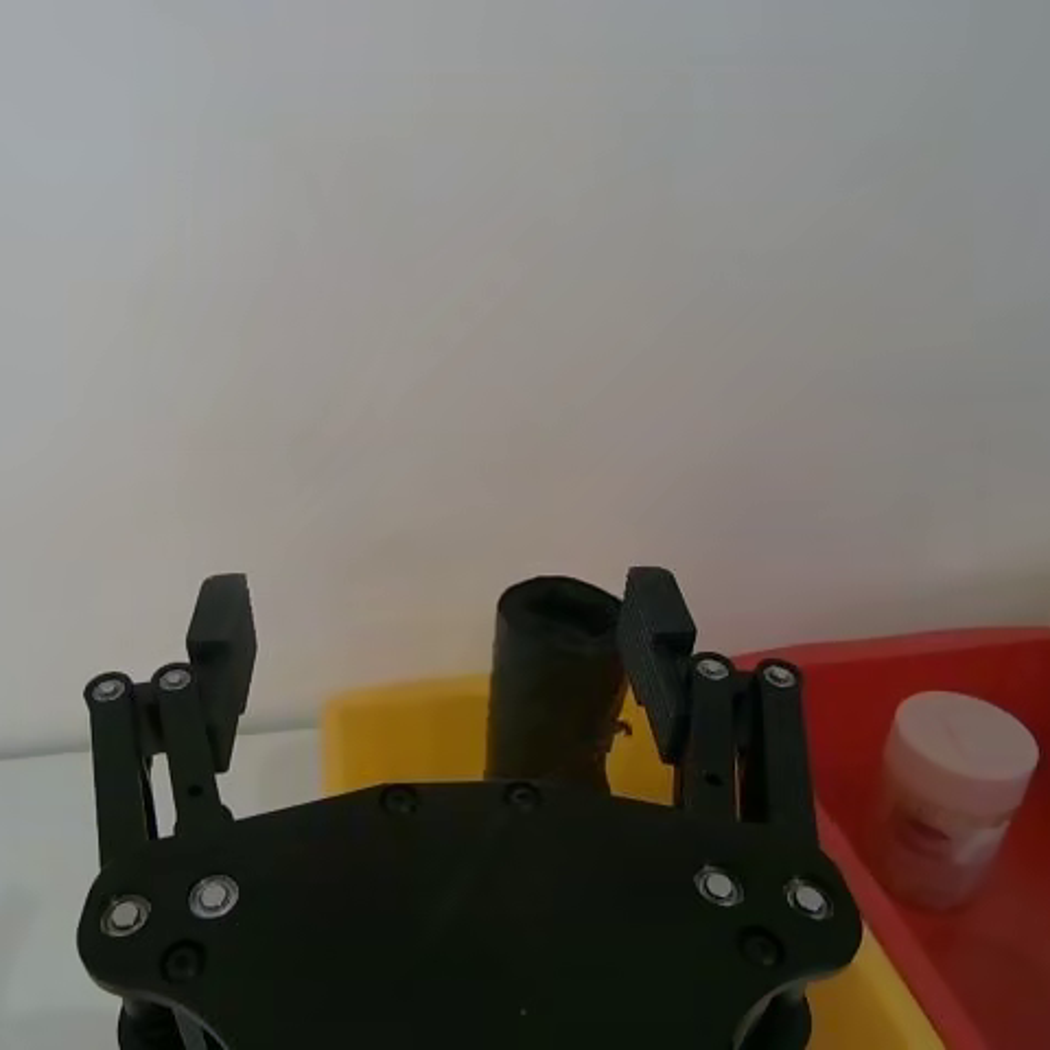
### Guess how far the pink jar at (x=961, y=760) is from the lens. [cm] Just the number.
33.9

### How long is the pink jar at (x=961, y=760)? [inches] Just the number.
3.8

